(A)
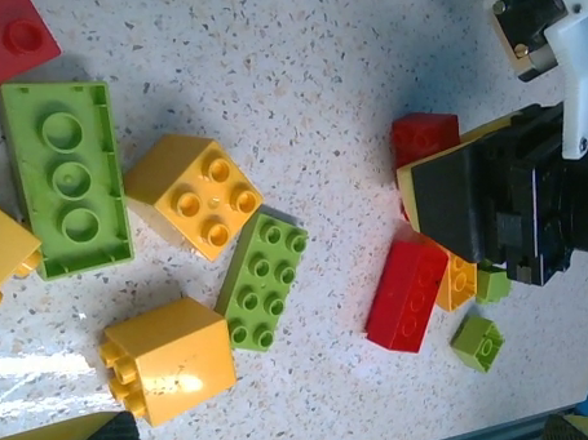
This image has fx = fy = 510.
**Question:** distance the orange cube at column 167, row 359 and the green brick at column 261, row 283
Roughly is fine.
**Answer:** 63 mm.

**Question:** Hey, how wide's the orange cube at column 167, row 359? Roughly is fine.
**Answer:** 49 mm.

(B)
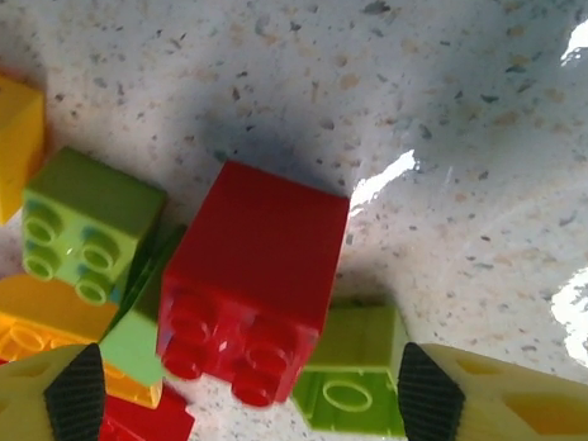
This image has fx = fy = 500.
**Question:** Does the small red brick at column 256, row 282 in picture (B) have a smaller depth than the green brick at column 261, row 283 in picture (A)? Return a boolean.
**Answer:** True

